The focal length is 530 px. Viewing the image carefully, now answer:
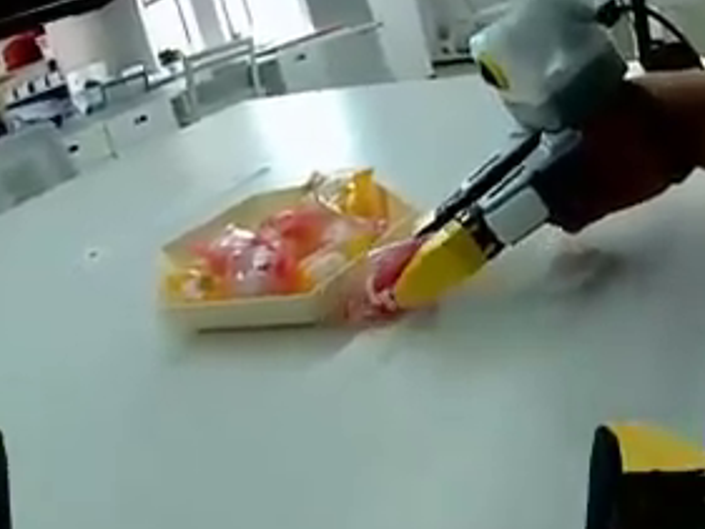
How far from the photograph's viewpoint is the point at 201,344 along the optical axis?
349mm

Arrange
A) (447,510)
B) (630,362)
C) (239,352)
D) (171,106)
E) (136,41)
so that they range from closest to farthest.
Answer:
(447,510)
(630,362)
(239,352)
(171,106)
(136,41)

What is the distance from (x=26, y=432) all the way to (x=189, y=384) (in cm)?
11.9

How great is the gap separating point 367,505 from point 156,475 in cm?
11.1

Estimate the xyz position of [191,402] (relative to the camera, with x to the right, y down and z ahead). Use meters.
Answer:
(-0.091, 0.083, 0.294)

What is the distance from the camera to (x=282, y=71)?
3054 mm

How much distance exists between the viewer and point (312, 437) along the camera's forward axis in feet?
0.822

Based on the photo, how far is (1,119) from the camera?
5.380 metres

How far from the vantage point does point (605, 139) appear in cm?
26.2

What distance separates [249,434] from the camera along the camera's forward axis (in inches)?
10.27

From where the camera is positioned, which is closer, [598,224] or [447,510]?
[447,510]

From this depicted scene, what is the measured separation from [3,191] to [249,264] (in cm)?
97.2

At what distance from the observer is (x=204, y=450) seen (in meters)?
0.256

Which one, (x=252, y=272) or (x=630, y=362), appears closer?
(x=630, y=362)

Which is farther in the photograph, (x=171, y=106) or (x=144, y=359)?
(x=171, y=106)

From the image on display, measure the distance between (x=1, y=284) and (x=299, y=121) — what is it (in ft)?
1.899

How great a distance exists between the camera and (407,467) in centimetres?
22.0

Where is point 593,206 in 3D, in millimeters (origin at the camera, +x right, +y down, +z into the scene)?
(139, -28, 281)

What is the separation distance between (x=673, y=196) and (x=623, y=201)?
0.107 meters

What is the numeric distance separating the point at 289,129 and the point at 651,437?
0.856 m

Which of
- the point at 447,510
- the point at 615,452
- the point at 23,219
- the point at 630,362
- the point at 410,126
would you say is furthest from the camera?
the point at 23,219

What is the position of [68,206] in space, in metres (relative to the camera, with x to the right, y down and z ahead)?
(-0.486, -0.087, 0.816)

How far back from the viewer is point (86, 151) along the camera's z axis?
220.7 cm
